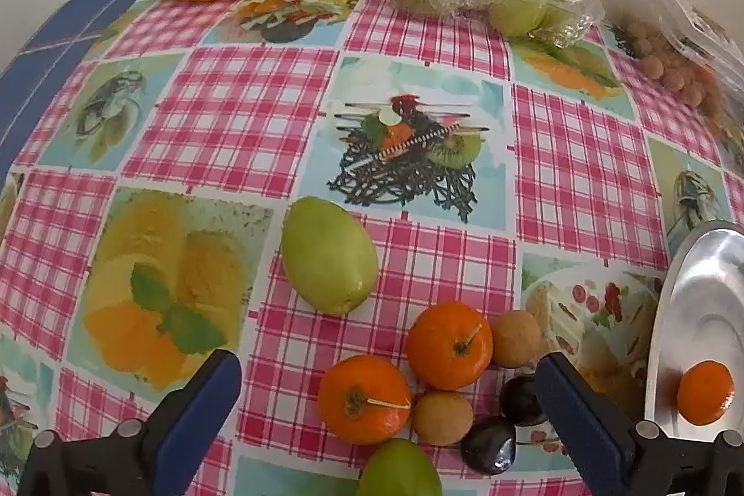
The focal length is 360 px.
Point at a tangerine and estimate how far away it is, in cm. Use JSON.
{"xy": [447, 346], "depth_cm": 13.5}
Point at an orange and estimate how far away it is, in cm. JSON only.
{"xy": [364, 395], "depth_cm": 12.3}
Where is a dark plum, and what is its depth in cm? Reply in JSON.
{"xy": [489, 444], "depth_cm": 12.9}
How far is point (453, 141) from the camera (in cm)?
20.6
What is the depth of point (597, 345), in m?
0.167
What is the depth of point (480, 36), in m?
0.248
